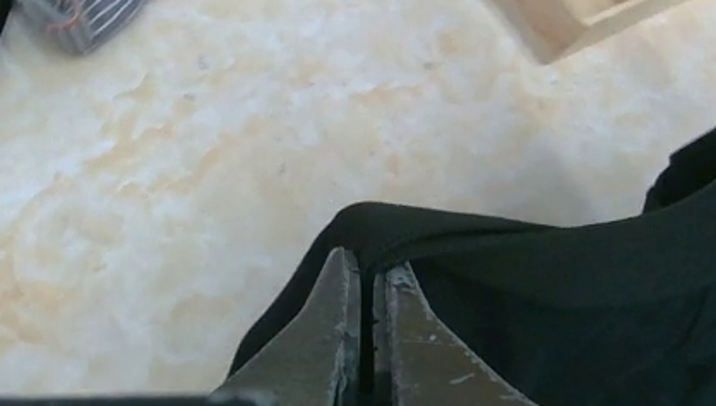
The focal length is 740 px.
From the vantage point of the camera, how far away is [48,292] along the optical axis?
1.192 feet

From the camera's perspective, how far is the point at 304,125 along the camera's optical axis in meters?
0.451

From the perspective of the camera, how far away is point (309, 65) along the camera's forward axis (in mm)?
469

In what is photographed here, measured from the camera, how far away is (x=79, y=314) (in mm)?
365

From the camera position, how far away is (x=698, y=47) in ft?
2.019

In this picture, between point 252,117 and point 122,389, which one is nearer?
point 122,389

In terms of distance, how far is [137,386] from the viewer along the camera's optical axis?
1.186 ft

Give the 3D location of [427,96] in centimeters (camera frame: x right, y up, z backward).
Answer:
(4.7, 7.1, -49.3)

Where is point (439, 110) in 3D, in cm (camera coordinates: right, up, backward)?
(5.4, 6.2, -49.2)

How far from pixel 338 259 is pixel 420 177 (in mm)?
334

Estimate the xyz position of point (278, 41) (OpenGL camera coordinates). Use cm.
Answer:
(-5.1, 10.3, -46.8)

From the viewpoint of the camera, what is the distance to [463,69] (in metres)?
0.513

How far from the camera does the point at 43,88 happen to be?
402mm

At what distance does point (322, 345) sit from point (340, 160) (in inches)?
14.10

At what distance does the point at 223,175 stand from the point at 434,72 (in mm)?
170

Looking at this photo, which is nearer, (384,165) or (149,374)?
(149,374)

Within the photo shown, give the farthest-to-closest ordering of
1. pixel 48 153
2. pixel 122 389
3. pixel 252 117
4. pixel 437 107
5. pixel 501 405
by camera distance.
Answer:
1. pixel 437 107
2. pixel 252 117
3. pixel 48 153
4. pixel 122 389
5. pixel 501 405

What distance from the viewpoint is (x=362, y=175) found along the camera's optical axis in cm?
45.2

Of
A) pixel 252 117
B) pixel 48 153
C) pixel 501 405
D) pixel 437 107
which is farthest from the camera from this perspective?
pixel 437 107

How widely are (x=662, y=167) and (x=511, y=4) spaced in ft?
0.542

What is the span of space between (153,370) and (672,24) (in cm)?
50.0

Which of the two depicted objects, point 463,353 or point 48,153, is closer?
point 463,353

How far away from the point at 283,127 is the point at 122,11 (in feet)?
0.372
